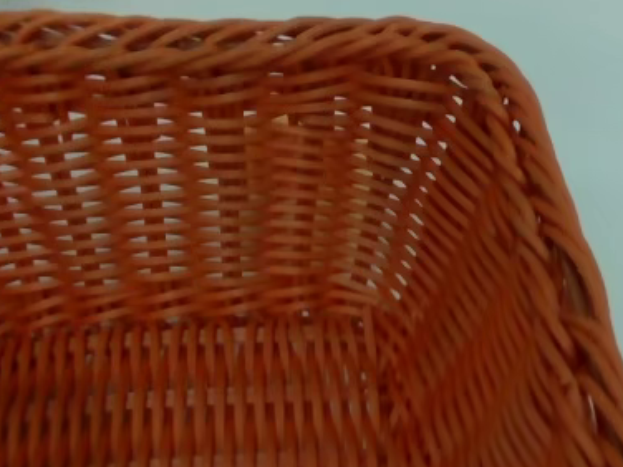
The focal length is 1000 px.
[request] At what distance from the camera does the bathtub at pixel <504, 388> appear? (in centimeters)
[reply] not visible
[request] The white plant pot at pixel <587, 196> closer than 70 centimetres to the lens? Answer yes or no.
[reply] white plant pot not visible
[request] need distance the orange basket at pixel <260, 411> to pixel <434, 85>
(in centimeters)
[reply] 12.7
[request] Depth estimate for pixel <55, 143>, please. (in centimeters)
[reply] 32.1
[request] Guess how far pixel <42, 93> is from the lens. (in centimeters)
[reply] 30.7
